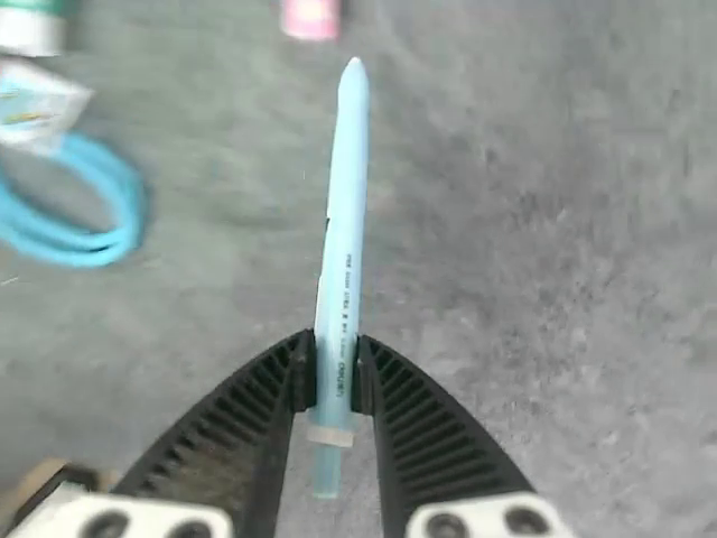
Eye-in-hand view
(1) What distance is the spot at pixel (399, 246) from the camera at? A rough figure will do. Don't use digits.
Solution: two hundred twenty-seven millimetres
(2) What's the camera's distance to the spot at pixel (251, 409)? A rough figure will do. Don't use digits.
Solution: one hundred one millimetres
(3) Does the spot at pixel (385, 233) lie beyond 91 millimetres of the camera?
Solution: yes
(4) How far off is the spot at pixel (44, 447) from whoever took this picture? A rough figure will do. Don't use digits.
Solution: two hundred nineteen millimetres
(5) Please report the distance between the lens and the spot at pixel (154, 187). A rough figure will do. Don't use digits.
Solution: two hundred six millimetres
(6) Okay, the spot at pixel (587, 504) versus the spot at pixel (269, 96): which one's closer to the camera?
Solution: the spot at pixel (269, 96)
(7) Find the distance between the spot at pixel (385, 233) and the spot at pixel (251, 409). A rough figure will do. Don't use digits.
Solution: one hundred thirty-five millimetres
